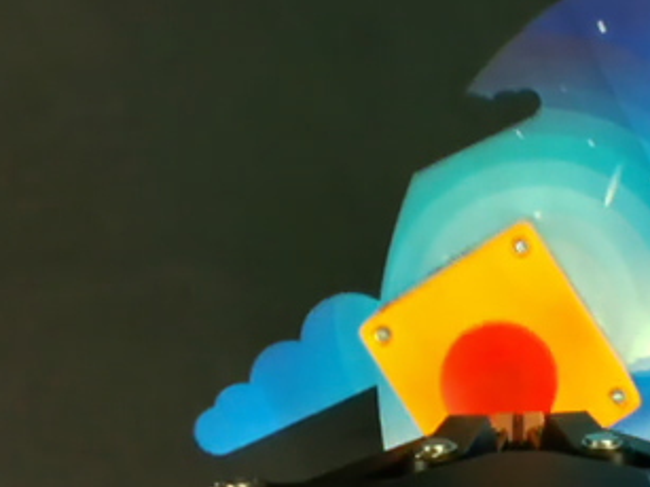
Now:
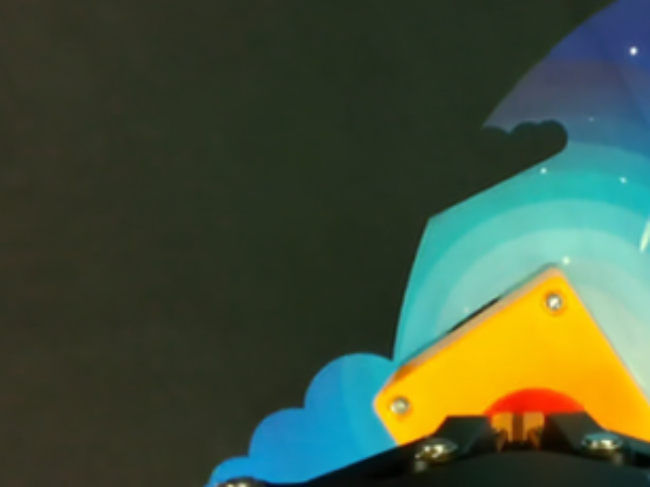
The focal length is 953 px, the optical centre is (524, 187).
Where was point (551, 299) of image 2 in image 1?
[517, 243]
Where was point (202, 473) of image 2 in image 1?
[207, 396]
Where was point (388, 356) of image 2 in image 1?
[375, 296]
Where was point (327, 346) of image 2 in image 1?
[318, 285]
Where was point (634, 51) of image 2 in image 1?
[603, 28]
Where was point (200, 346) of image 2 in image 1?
[209, 285]
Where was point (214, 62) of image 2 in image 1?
[224, 30]
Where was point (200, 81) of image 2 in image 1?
[211, 47]
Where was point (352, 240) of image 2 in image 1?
[346, 193]
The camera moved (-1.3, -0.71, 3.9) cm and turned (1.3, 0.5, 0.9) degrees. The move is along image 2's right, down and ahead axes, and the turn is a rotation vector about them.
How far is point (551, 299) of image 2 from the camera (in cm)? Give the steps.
In image 1: (517, 243)
Lens distortion: small
With the camera's turn undone = (517, 243) rotated by (-1.3, -0.5, -0.9) degrees = (510, 265)
Disparity in x = 510 - 551 = -41 px
Pixels from centre = 510 - 524 = -14 px
Depth = (focal length * move right - pixels from centre * move ahead) / disparity = (953 * (-1.3) - (-14) * 3.9) / (-41) = (-1238.9 - (-54.6)) / (-41) = -1184.3 / (-41) = 28.9 cm
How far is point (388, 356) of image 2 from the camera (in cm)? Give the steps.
In image 1: (375, 296)
Lens distortion: small
With the camera's turn undone = (375, 296) rotated by (-1.3, -0.5, -0.9) degrees = (368, 321)
Disparity in y = 321 - 356 = -35 px
Pixels from centre = 321 - 187 = 134 px
Depth = (focal length * move down - pixels from centre * move ahead) / disparity = (953 * (-0.71) - 134 * 3.9) / (-35) = (-676.63 - 522.6) / (-35) = -1199.23 / (-35) = 34.3 cm
